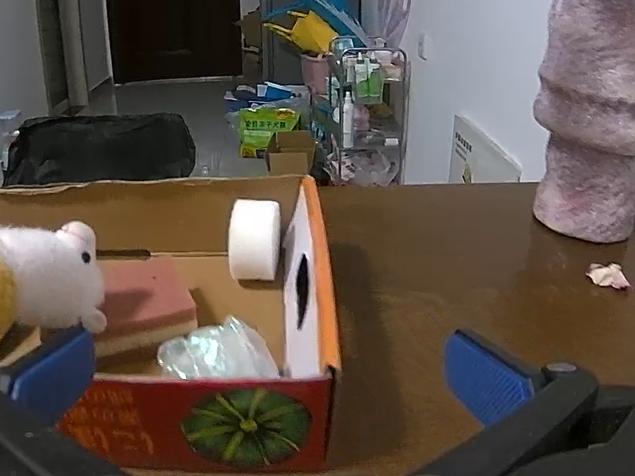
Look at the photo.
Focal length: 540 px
quick one: does the pink sponge move right or left to get to the white foam roll?
[a] left
[b] right
-> b
Suppose the fingers open to 70 mm. Is the white foam roll too wide to slip between them?
[a] Yes
[b] No
-> b
